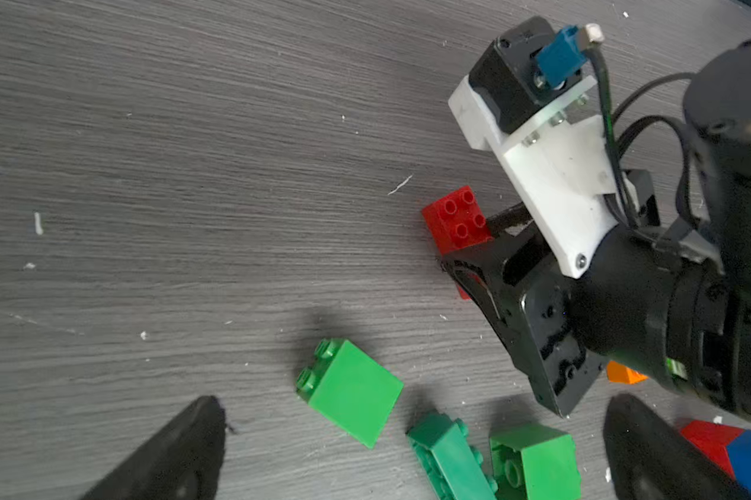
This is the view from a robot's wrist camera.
### Align with the green brick: left or right?
A) right B) left
B

### What distance along the pointing axis separates the jaws from the green brick?
A) 3.1 cm B) 6.9 cm
B

